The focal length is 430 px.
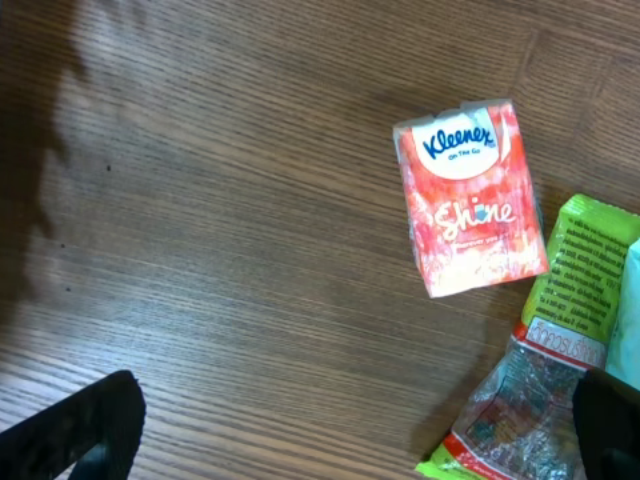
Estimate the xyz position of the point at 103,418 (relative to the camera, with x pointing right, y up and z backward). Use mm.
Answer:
(-41, -34, -86)

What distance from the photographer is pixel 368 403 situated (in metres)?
0.232

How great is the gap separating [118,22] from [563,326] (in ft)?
0.802

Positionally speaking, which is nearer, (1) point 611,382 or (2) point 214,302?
(1) point 611,382

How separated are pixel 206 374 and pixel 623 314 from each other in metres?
0.207

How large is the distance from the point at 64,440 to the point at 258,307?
148 millimetres

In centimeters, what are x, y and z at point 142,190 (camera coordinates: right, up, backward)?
(-8.4, 2.4, -21.4)

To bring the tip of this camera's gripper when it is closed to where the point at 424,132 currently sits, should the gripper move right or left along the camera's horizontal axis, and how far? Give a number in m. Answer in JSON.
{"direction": "right", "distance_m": 0.033}

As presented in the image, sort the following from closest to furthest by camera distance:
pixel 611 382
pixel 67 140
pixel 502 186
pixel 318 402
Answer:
pixel 611 382 → pixel 502 186 → pixel 67 140 → pixel 318 402

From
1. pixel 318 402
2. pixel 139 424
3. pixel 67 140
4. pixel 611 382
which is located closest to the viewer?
pixel 611 382

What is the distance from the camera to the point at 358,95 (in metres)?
0.197

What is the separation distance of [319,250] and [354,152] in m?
0.050

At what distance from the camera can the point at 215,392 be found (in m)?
0.237

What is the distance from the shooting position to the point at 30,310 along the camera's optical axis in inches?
9.14

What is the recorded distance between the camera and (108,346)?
234 mm

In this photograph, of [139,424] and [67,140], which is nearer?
[139,424]

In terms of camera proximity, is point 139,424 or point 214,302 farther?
point 214,302

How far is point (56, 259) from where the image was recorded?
0.225 m

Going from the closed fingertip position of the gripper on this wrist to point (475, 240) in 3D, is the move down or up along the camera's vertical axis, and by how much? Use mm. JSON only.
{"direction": "up", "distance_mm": 34}

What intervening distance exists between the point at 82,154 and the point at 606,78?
246 mm

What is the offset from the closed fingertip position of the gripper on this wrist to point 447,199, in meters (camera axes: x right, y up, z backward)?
(0.044, 0.051, -0.078)

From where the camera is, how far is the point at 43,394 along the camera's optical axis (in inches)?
9.58

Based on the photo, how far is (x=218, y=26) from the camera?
195mm

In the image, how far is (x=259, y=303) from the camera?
0.223 meters

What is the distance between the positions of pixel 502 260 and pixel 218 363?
152 millimetres

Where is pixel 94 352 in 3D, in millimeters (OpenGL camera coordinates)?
(-117, -59, -236)

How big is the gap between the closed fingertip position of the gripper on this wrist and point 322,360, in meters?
0.137
